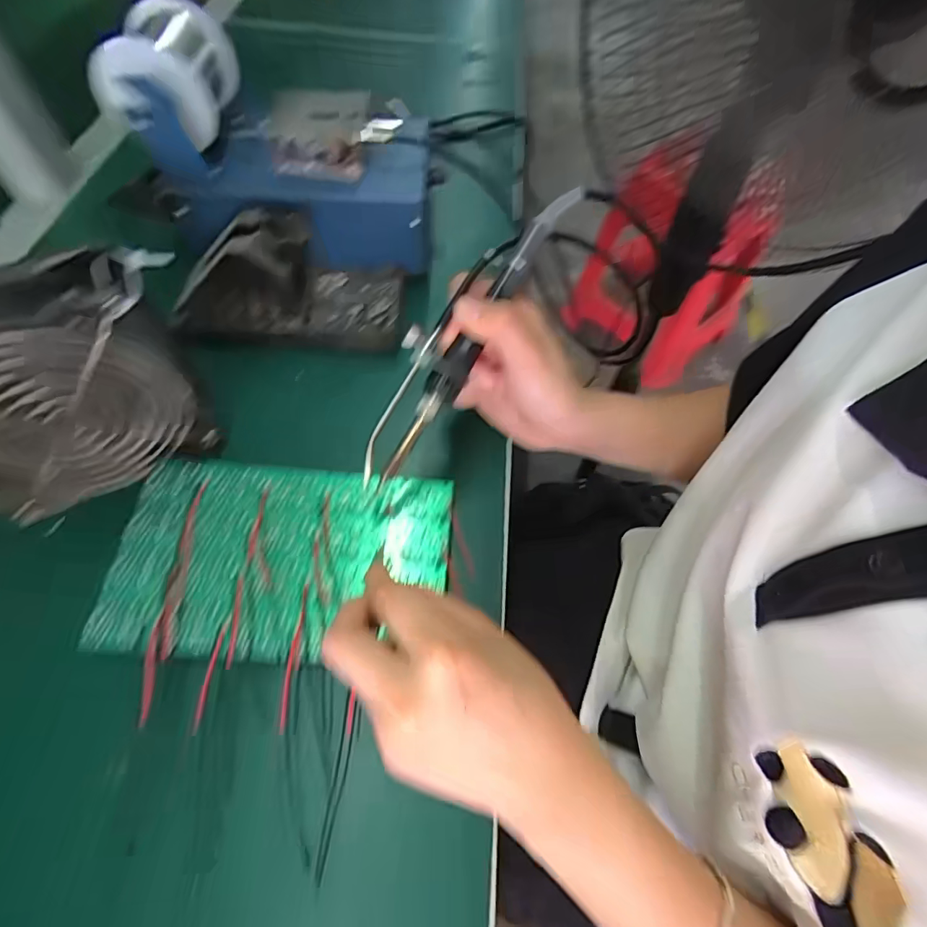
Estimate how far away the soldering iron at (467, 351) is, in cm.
26.7
